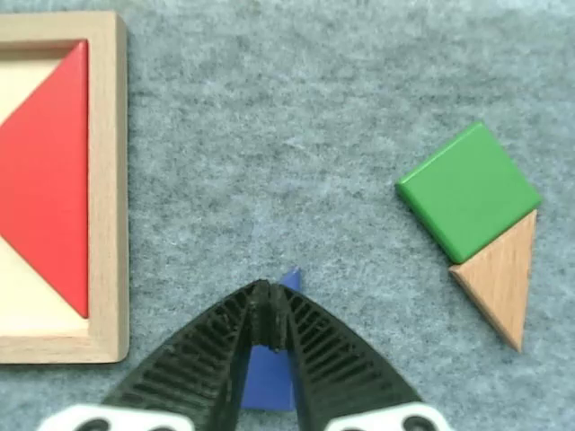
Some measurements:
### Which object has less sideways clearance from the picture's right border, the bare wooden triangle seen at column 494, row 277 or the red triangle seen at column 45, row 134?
The bare wooden triangle

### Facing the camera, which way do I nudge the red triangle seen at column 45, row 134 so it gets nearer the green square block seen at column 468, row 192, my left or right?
Left

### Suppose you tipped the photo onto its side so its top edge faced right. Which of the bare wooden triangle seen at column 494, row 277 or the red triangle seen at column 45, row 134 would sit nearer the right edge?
The red triangle

